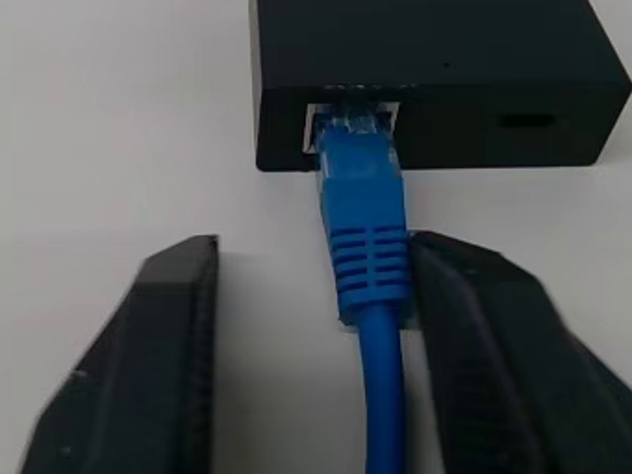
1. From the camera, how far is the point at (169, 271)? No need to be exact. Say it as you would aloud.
Eighty-two millimetres
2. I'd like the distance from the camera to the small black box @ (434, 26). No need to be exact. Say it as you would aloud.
One hundred nineteen millimetres
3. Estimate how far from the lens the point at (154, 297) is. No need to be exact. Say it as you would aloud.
Seventy-six millimetres
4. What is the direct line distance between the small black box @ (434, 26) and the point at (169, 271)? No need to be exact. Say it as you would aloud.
Sixty-four millimetres
